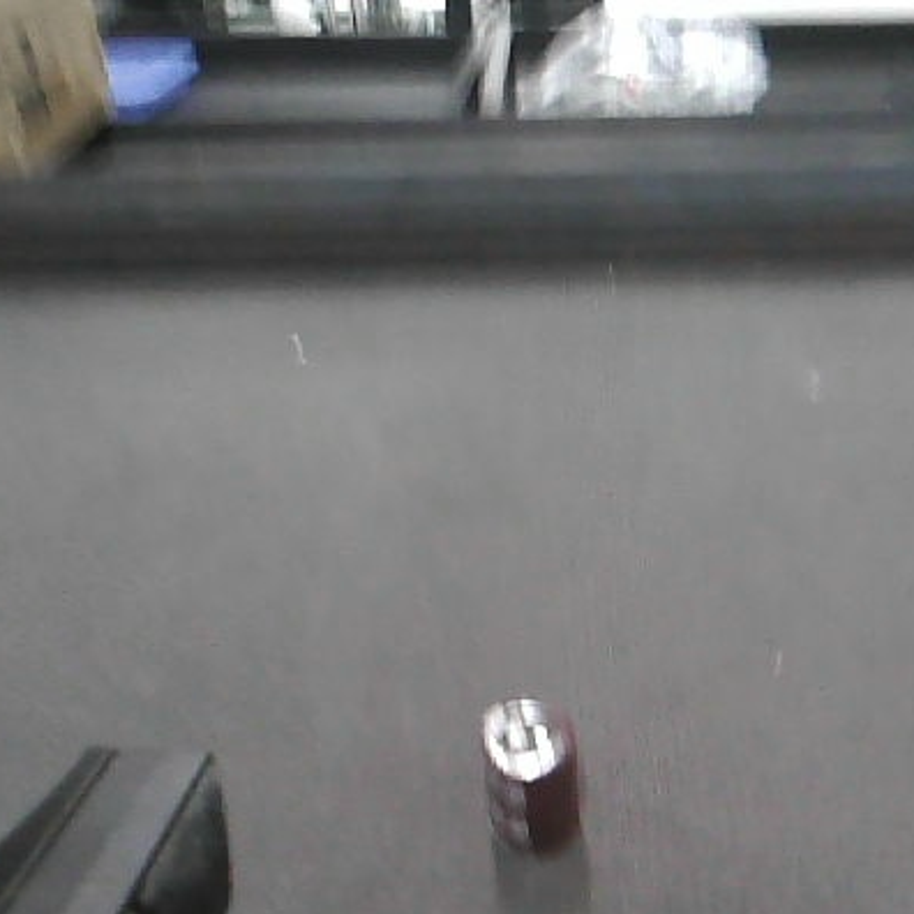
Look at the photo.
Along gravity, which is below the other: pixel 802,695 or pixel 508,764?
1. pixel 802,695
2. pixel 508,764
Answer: 1
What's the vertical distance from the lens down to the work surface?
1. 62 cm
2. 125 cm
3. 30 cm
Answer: 3
